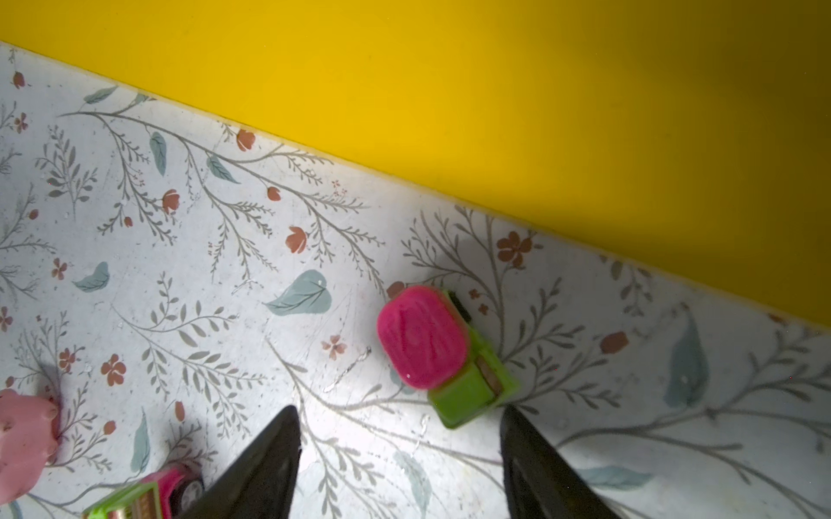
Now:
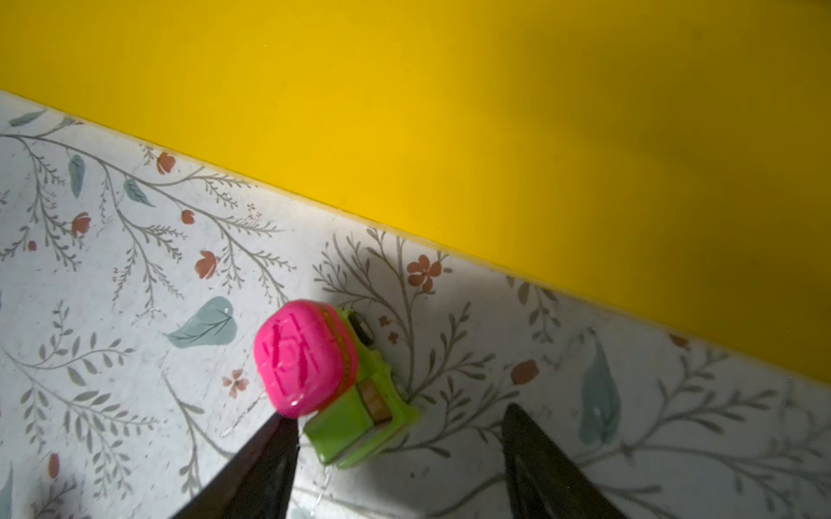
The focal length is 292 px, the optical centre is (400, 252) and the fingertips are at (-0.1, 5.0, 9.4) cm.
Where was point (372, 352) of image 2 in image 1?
[473, 329]
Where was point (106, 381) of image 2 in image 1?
[215, 343]
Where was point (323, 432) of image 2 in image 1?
[449, 401]
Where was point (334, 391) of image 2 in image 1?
[459, 368]
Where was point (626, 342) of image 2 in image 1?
[720, 317]
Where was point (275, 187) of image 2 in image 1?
[359, 165]
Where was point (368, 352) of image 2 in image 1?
[471, 329]
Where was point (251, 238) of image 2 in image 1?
[338, 214]
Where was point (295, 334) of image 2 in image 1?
[421, 320]
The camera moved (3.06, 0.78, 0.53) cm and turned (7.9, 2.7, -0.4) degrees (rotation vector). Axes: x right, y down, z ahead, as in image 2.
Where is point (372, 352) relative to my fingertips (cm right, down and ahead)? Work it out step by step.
Match in image 1: (473, 329)
Lens distortion: small
Corrected for the turn = (473, 329) rotated by (-7.9, -2.7, 0.4) degrees = (461, 373)
Shift in x = 461 - 372 = 89 px
Pixels from centre = 461 - 400 = 61 px
Depth = (focal length × move right - pixels from centre × move ahead) / shift = (292 × 3.06 - 61 × 0.53) / 89 = (893.52 - 32.33) / 89 = 861.19 / 89 = 9.7 cm
Right of the camera ≈ -1.0 cm
Down from the camera ≈ 3.1 cm
Offset = (right, down, depth) - fingertips = (-1.0, 3.1, 9.7) - (-0.1, 5.0, 9.4) = (-0.9, -1.9, 0.3) cm
Between the fingers? maybe
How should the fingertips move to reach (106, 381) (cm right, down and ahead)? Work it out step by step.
Match in image 1: (215, 343)
Lens distortion: small
Corrected for the turn = (215, 343) rotated by (-7.9, -2.7, 0.4) degrees = (183, 392)
Shift in x = 183 - 106 = 77 px
Pixels from centre = 183 - 400 = -217 px
Depth = (focal length × move right - pixels from centre × move ahead) / shift = (292 × 3.06 - (-217) × 0.53) / 77 = (893.52 - (-115.01)) / 77 = 1008.53 / 77 = 13.1 cm
Right of the camera ≈ -13.3 cm
Down from the camera ≈ 5.5 cm
Offset = (right, down, depth) - fingertips = (-13.3, 5.5, 13.1) - (-0.1, 5.0, 9.4) = (-13.2, 0.5, 3.7) cm
Between the fingers? no
